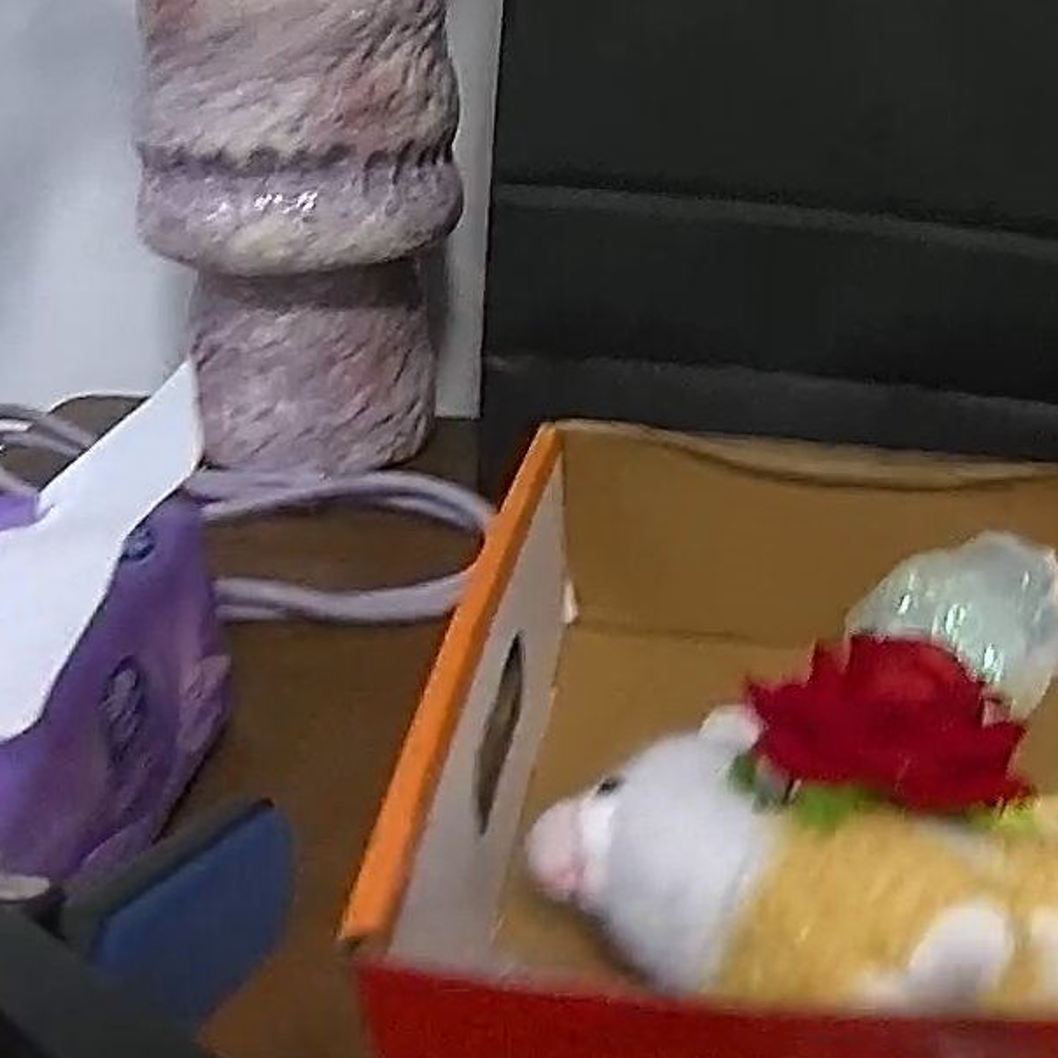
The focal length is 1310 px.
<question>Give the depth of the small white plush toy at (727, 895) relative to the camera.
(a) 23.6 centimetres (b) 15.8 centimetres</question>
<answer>a</answer>
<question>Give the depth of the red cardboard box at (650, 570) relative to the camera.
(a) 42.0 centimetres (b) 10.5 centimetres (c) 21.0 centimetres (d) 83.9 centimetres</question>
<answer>a</answer>
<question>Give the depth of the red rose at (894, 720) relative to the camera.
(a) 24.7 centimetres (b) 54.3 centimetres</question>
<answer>a</answer>
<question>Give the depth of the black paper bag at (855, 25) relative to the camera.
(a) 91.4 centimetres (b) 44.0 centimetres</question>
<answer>b</answer>
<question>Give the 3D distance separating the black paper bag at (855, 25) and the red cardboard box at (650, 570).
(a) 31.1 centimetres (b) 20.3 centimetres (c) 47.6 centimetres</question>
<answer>b</answer>
